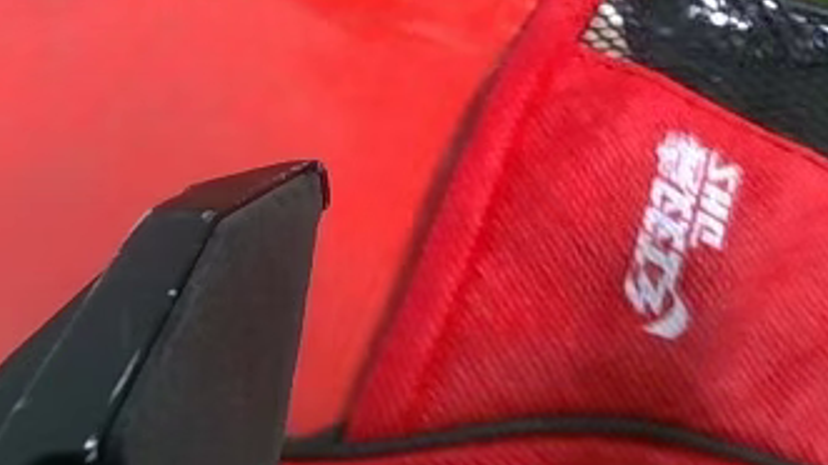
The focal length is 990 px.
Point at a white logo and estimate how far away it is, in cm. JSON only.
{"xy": [691, 188], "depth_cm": 17.1}
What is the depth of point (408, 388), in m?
0.149
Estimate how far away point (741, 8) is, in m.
0.205
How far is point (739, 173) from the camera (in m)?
0.175
